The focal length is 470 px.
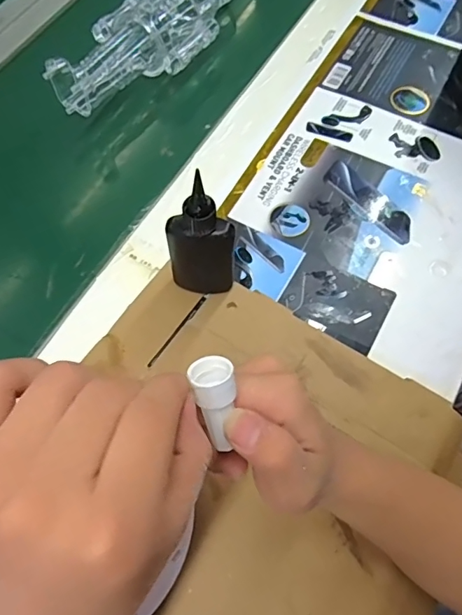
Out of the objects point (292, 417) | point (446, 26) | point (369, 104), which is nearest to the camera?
point (292, 417)

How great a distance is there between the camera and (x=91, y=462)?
0.14m

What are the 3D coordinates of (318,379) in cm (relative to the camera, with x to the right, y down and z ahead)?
(7.5, 6.3, 40.8)

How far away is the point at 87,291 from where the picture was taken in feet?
1.48

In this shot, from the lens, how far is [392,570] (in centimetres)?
34.6

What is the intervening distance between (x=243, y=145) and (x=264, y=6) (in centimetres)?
84.1

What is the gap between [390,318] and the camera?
1.451ft

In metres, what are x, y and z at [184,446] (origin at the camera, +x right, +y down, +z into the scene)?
(-0.019, 0.058, 0.192)

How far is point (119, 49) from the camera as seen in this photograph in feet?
1.78

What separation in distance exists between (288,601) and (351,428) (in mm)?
139

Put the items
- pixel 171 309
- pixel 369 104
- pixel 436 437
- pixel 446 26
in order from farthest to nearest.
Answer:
pixel 446 26 → pixel 369 104 → pixel 171 309 → pixel 436 437

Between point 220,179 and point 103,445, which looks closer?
point 103,445

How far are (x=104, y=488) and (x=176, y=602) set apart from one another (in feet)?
0.82

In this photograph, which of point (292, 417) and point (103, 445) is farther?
point (292, 417)

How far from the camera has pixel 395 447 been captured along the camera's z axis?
0.38 meters

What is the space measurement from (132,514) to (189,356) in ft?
0.91

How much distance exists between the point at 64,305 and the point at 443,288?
363mm

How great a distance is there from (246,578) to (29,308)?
312mm

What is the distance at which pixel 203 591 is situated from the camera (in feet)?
1.10

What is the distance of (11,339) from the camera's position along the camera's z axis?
1.424 ft

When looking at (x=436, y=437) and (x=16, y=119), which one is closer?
(x=436, y=437)

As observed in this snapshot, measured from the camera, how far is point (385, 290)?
0.45 m

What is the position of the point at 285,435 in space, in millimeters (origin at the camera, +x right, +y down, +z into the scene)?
(26, 61, 224)
